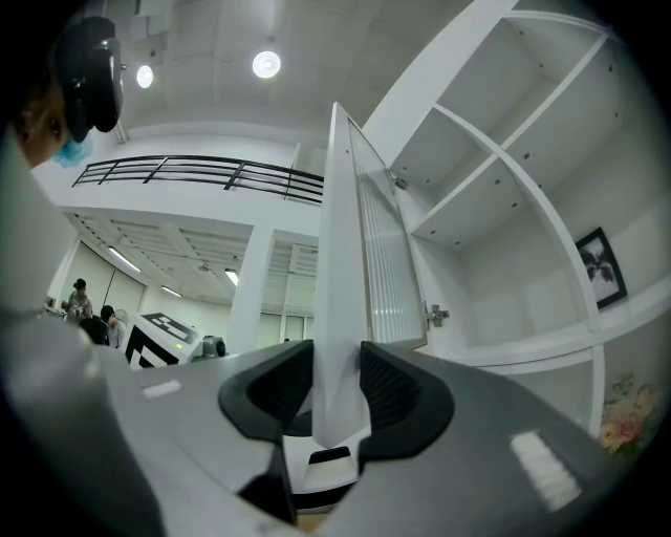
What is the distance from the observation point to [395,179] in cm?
48.5

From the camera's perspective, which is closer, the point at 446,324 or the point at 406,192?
the point at 446,324

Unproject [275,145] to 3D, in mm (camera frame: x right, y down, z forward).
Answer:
(-1276, -2456, 2675)

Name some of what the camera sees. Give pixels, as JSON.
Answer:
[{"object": "door", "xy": [346, 262]}]

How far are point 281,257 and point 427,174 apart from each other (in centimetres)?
213.2

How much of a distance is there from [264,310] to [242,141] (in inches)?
198.82

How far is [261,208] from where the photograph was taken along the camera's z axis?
155.9 cm

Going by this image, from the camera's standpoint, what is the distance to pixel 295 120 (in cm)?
234.3

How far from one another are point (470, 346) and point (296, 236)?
5.398ft

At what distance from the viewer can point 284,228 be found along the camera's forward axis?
5.146ft

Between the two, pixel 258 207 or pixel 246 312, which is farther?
pixel 258 207

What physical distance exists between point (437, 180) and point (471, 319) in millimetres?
541

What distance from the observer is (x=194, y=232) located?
1.793 meters

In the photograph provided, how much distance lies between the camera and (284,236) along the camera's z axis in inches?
64.70

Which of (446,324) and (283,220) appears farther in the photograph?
(283,220)

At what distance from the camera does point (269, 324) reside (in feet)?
16.658

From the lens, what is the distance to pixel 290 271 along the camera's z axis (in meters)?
2.593

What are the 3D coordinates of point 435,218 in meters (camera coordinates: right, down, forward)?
(0.237, -0.111, 0.338)
